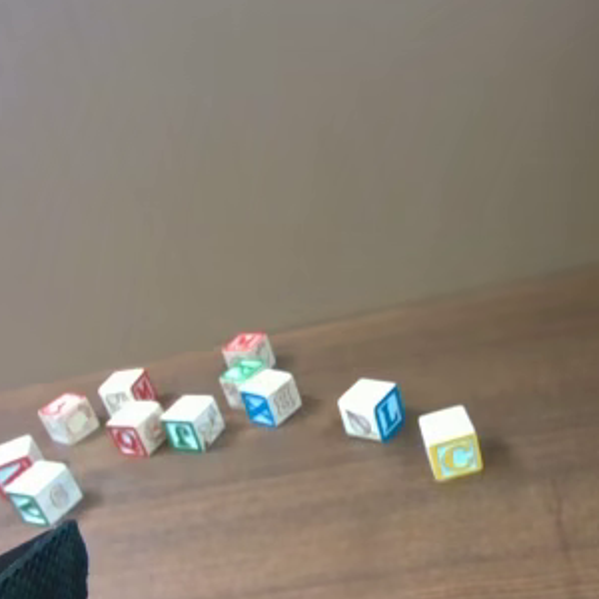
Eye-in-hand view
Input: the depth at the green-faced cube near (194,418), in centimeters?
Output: 46.9
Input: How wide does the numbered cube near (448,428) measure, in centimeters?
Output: 3.1
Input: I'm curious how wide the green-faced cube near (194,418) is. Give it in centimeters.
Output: 4.1
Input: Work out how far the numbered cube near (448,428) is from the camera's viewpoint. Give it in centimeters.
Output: 38.8
